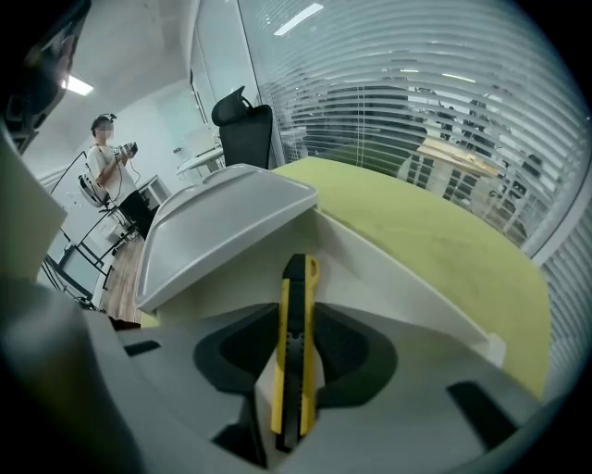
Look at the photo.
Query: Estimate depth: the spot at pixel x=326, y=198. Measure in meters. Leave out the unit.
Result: 0.273
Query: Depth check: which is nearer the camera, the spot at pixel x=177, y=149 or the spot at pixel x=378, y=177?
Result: spot at pixel x=378, y=177
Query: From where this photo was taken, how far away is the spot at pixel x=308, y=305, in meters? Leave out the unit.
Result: 0.102
